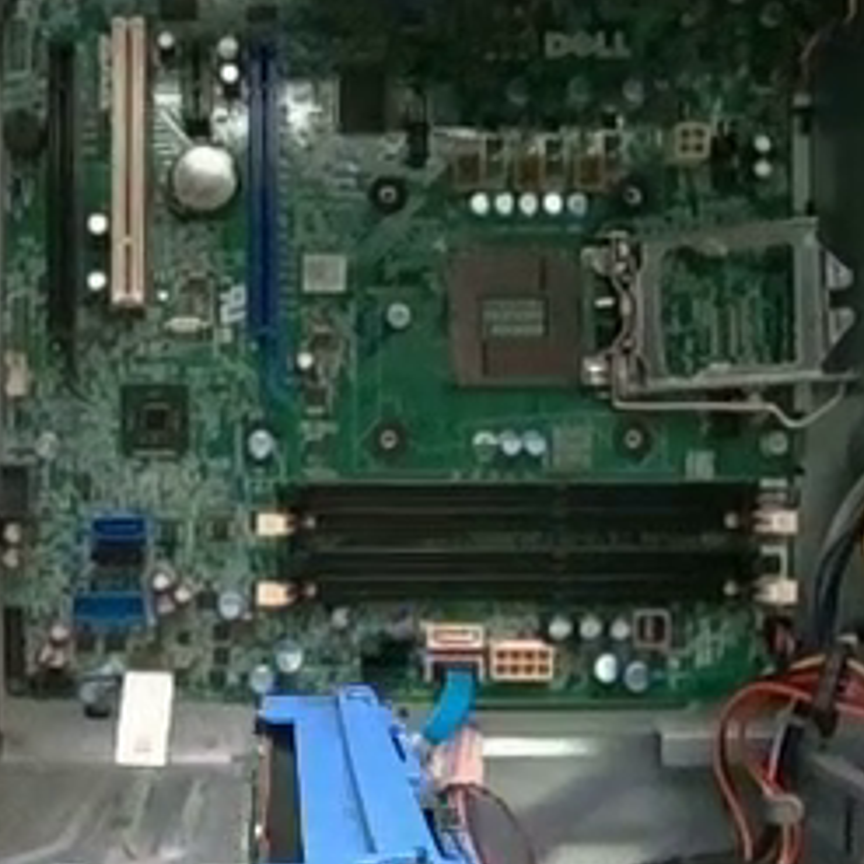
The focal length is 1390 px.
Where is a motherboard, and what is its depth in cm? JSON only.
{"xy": [414, 309], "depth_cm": 42.4}
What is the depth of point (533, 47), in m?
0.42
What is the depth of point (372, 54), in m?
0.42
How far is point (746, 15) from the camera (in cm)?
42.0
